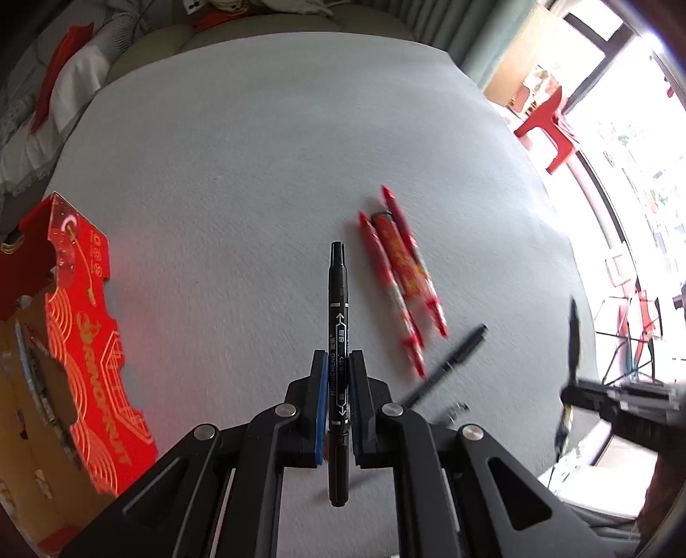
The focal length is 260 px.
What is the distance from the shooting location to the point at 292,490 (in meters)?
0.212

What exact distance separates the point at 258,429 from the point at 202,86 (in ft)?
1.519

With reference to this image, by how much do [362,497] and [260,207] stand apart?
1.075 ft

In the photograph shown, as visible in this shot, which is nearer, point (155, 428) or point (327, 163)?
point (155, 428)

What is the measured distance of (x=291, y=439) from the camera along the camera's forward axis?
0.068m

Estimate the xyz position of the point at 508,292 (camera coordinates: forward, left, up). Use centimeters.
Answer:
(29.4, -22.6, 0.3)

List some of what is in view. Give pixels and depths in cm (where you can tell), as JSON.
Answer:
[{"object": "red printed carton", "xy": [85, 365]}, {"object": "black marker", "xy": [337, 296], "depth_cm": 12.6}, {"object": "grey felt table", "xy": [257, 171], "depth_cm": 26.7}]

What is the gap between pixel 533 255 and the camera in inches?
12.48

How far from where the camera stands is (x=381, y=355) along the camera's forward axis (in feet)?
0.828

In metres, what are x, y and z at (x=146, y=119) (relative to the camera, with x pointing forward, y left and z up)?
(0.257, 0.290, 0.268)

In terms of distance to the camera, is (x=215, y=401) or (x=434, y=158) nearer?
(x=215, y=401)

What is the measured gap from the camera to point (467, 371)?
0.867ft

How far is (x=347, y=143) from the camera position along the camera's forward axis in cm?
29.3

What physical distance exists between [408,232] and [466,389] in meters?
0.187

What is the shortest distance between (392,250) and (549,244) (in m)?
0.313

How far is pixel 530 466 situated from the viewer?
0.260 metres

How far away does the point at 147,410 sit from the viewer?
20.0 cm
